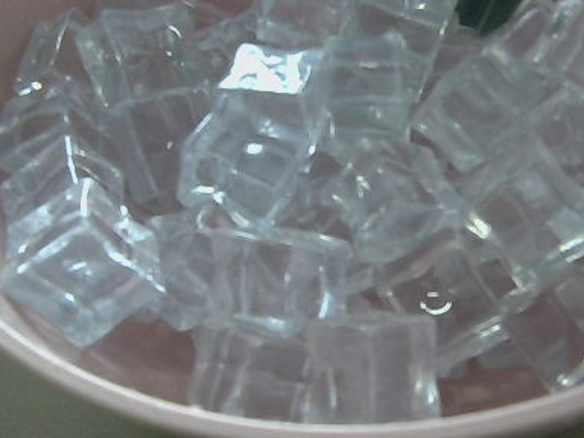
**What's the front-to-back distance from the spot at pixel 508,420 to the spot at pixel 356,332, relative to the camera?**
42 mm

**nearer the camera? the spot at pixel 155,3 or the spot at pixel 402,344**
the spot at pixel 402,344

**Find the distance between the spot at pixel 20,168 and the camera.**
177 mm

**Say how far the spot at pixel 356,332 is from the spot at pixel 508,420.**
46 mm

